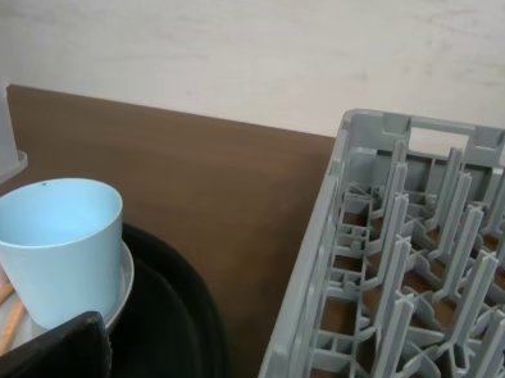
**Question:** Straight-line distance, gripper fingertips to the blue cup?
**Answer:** 27.9cm

